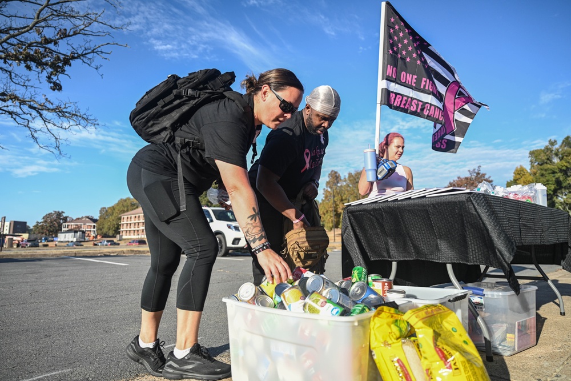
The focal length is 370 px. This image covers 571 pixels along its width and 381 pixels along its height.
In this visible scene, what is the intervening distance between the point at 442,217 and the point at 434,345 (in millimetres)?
1081

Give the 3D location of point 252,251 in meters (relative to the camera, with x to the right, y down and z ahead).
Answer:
(-0.16, 0.30, 1.82)

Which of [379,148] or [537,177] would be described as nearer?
[379,148]

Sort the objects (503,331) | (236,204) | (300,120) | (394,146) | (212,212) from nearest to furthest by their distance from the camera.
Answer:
(236,204) → (503,331) → (300,120) → (394,146) → (212,212)

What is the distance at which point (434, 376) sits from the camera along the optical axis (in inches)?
47.8

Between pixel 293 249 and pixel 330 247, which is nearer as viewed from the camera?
pixel 293 249

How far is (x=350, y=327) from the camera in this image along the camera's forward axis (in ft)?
4.06

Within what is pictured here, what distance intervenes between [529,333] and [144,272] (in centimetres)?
628

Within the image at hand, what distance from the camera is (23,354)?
222 centimetres

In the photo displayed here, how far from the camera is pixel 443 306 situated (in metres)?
1.48

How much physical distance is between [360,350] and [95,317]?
9.38ft

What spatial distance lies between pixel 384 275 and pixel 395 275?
114 mm

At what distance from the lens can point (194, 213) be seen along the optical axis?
193cm

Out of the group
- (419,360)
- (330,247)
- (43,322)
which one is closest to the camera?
(419,360)

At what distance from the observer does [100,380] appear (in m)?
1.81

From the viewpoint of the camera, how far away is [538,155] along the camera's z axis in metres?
41.5

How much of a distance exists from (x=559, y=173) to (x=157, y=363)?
152ft

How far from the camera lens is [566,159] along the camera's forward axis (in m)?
37.6

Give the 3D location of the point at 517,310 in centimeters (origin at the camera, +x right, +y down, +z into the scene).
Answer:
(139, 72, 221)

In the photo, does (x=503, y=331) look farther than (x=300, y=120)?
No

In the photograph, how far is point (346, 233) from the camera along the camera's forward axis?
8.48ft

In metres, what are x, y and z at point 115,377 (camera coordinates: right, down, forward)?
(-0.85, 0.94, 1.85)

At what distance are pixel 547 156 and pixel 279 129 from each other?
48.2m
